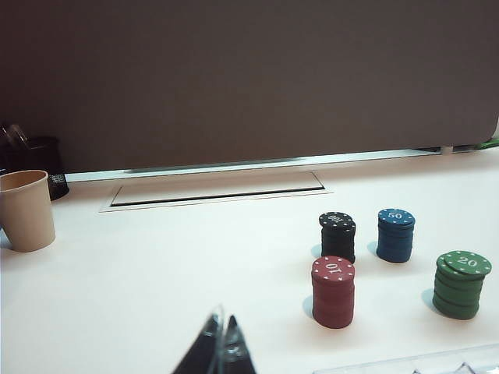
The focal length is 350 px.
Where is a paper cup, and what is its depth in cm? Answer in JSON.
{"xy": [26, 220], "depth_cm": 45.7}
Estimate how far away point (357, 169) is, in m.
0.72
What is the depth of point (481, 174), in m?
0.67
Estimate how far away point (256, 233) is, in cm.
49.6
